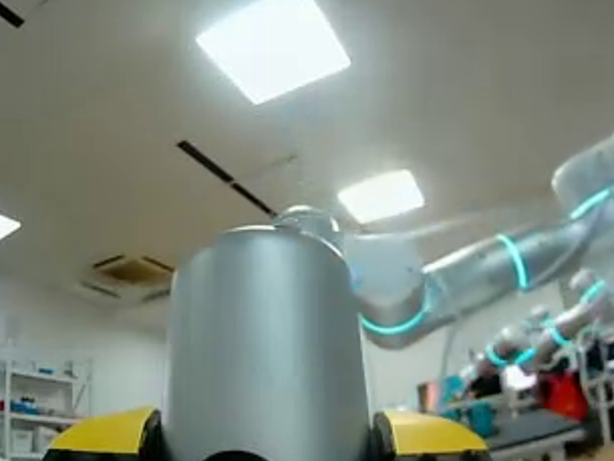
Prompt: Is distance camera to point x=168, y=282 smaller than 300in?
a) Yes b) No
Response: a

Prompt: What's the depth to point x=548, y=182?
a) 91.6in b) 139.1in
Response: b

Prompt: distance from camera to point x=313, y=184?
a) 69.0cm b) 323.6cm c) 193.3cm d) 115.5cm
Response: b

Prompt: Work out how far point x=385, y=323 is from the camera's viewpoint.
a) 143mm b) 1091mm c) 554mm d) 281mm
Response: c

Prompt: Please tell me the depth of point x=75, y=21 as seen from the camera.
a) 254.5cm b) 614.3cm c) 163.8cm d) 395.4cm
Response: c

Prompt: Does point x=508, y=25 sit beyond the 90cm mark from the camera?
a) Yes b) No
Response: a

